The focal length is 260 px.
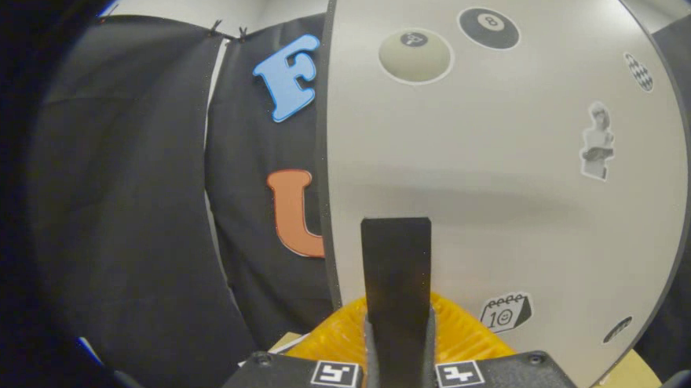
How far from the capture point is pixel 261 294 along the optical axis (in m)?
0.851

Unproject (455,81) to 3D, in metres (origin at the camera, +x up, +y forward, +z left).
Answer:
(0.077, 0.127, -0.060)

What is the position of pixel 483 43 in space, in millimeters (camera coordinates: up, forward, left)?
(114, 120, -81)

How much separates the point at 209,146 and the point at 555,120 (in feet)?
3.434

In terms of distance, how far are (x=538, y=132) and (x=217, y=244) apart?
3.368 feet

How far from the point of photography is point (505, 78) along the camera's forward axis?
0.396 ft

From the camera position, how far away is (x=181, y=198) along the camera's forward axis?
2.565ft

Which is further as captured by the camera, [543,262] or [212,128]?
[212,128]

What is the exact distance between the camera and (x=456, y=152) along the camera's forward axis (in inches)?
5.16

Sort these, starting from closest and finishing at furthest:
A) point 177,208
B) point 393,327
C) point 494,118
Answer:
1. point 393,327
2. point 494,118
3. point 177,208

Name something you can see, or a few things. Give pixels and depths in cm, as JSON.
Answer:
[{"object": "shoe cabinet door", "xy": [508, 168], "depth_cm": 12.6}]

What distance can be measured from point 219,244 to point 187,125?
1.721ft

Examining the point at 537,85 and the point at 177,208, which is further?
the point at 177,208

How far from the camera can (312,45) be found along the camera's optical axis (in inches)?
30.68

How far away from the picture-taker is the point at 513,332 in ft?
0.436

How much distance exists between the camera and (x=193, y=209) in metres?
0.818

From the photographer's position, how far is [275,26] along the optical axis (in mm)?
838
